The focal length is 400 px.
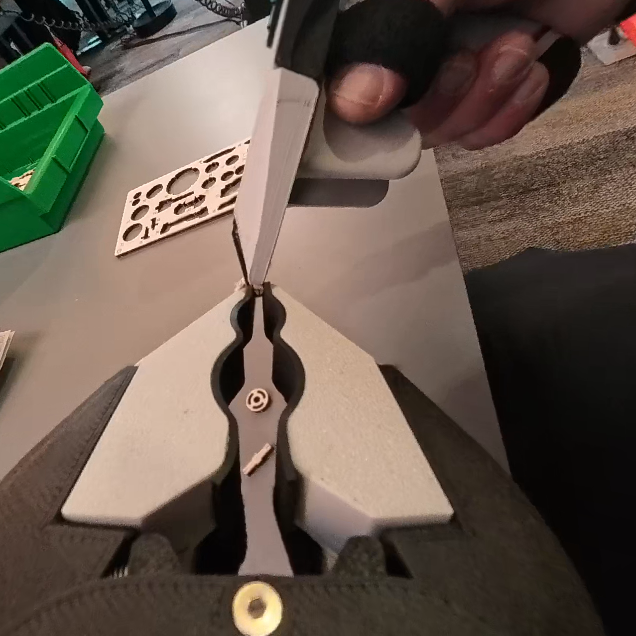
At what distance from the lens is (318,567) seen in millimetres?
162

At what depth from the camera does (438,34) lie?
0.130 metres

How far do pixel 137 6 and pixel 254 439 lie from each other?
4.608m

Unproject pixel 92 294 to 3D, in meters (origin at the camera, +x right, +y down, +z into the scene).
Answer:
(-0.191, -0.019, 0.310)

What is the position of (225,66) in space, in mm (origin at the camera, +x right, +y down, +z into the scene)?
(-116, -295, 471)

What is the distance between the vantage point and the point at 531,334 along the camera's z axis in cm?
19.5

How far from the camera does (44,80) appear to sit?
44.0 cm

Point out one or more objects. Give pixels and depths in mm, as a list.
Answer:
- punched-out sheet (181,199): 337 mm
- peg (257,459): 189 mm
- grey table (92,318): 293 mm

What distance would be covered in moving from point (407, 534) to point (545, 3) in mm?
185

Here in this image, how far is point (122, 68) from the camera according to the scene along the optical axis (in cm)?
285.7

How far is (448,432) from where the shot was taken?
0.082 m

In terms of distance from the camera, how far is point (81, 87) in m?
0.452

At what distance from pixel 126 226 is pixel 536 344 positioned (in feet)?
1.059

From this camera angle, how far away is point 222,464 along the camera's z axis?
0.225 feet
